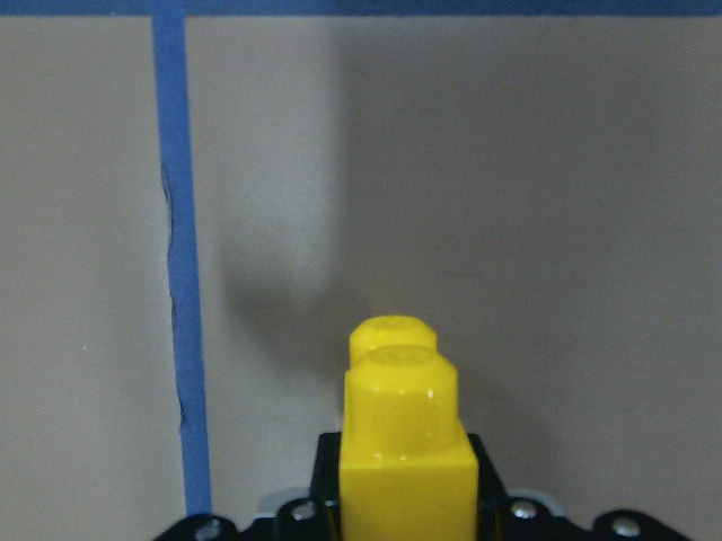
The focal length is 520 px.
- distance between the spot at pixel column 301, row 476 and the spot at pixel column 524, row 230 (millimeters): 119
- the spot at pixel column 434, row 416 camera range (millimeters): 127
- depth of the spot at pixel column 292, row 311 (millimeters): 179
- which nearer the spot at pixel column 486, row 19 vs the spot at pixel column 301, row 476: spot at pixel column 486, row 19
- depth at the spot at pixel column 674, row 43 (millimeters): 159
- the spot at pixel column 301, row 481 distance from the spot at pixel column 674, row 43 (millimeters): 192
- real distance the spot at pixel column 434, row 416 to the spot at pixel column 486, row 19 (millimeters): 118
